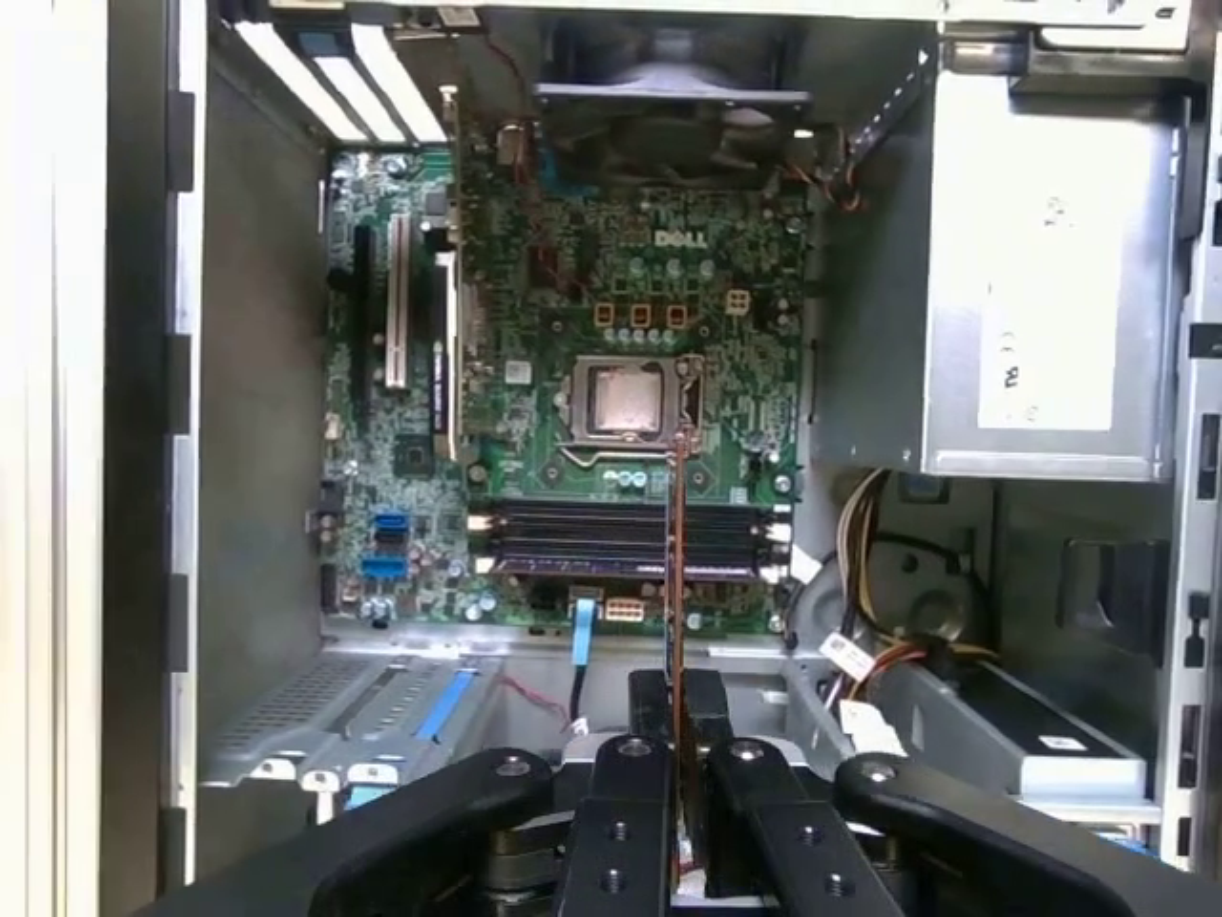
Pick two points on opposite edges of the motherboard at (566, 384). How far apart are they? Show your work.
Actual size ≈ 24.4 cm
Edge pixels: (327, 373), (798, 396)
Size in pixels = √((798 − 327)² + (396 − 373)²) = 472 px
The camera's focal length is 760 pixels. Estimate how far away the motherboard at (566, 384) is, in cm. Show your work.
Depth = focal length × actual size ÷ size in pixels = 760 × 24.4 ÷ 472 = 39.3 cm
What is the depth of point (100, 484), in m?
0.23
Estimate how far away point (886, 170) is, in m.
0.29
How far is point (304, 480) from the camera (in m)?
0.38
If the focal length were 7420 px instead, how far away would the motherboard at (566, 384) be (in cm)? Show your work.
Depth = focal length × actual size ÷ size in pixels = 7420 × 24.4 ÷ 472 = 383.6 cm
